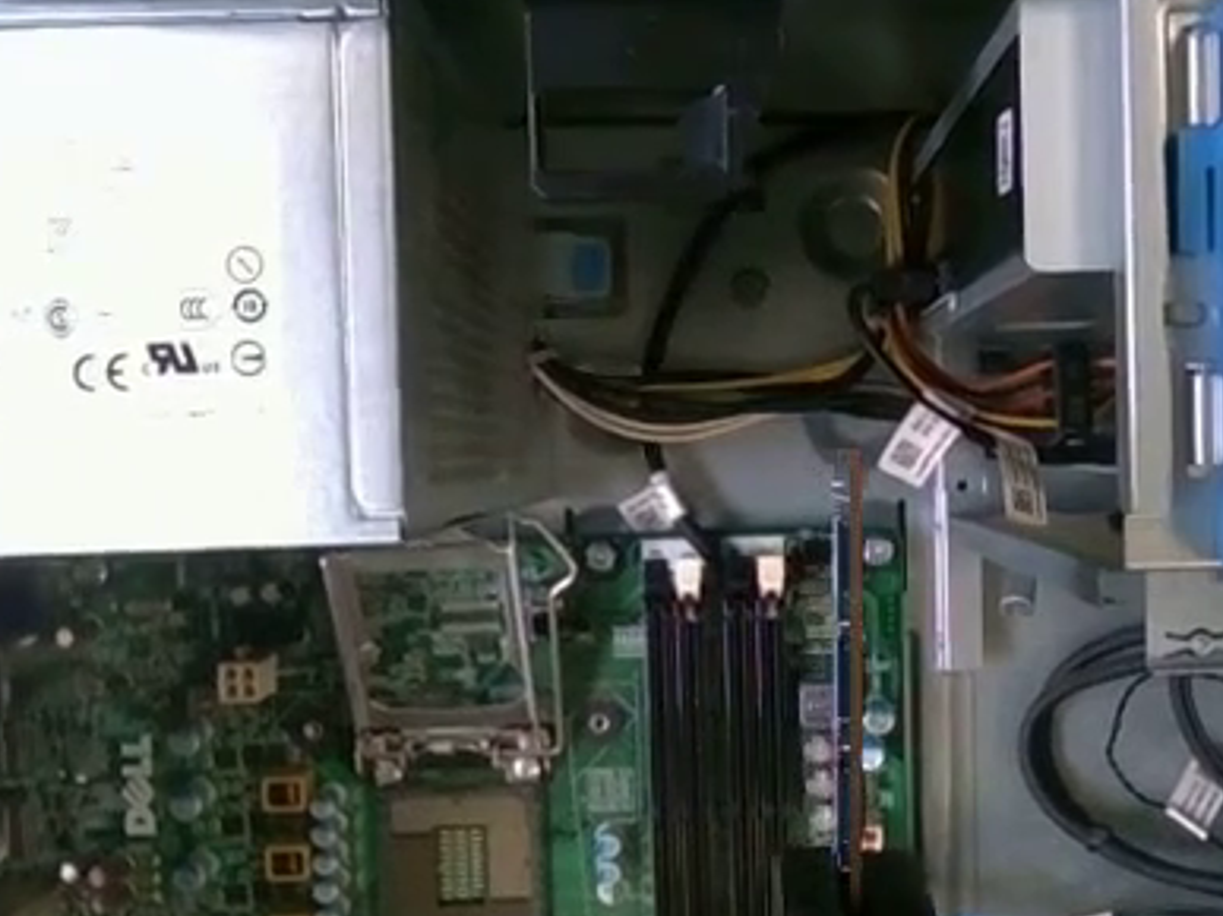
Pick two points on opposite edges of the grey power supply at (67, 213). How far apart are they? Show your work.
True size ~ 7.6 cm
Edges: (62, 26), (78, 550)
Apparent size = sqrt((78 - 62)**2 + (550 - 26)**2) = 524 px
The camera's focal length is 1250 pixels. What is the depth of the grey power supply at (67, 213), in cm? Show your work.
Depth = focal length * true size / apparent size = 1250 * 7.6 / 524 = 18.1 cm
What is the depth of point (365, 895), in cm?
32.9
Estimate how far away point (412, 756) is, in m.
0.323
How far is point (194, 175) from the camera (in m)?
0.180
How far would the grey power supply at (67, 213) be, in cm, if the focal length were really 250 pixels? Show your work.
Depth = focal length * true size / apparent size = 250 * 7.6 / 524 = 3.6 cm
